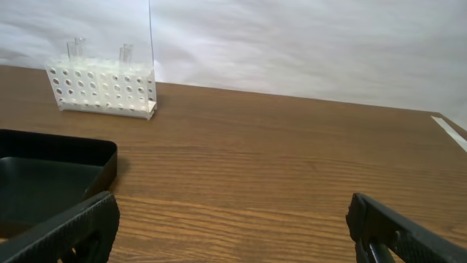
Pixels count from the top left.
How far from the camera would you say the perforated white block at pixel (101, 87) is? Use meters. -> 0.447 m or so.
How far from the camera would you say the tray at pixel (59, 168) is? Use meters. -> 0.336 m or so.
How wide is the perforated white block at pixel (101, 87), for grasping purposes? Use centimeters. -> Best guess: 10.1 cm.
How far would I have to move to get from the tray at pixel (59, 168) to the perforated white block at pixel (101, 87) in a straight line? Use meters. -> approx 0.176 m
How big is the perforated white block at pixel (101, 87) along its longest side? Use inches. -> Estimated 7.6 in.
